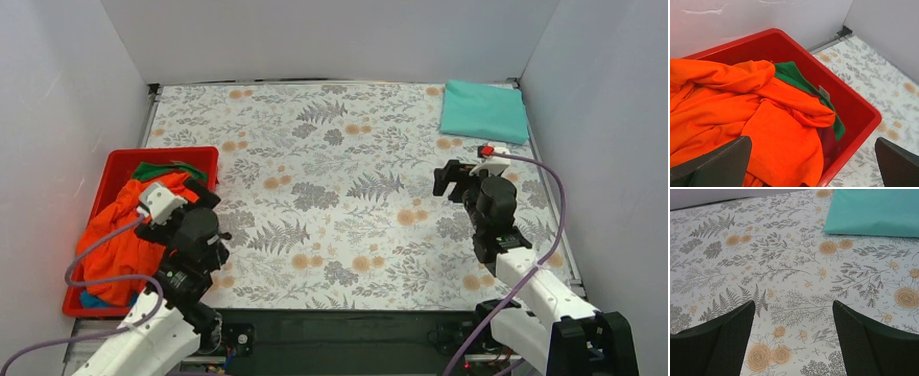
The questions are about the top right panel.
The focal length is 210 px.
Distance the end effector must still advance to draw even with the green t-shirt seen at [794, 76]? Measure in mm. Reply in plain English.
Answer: Looking down the gripper's axis, the fingertips are behind the green t-shirt seen at [794, 76] by 258 millimetres.
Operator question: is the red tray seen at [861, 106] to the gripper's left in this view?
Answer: no
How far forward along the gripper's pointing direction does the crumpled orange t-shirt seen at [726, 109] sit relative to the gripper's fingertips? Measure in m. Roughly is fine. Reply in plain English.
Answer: The crumpled orange t-shirt seen at [726, 109] lies ahead of the gripper tips, along the gripper axis, by 0.08 metres.
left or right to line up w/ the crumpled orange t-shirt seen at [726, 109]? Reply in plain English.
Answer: Relative to the end effector, the crumpled orange t-shirt seen at [726, 109] falls on the left.
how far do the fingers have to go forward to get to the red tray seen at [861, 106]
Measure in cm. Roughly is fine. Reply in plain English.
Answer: To be level with the red tray seen at [861, 106], the gripper must still advance 18 centimetres.
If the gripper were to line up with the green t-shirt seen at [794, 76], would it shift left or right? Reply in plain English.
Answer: The lateral correction needed for the green t-shirt seen at [794, 76] is to the left.
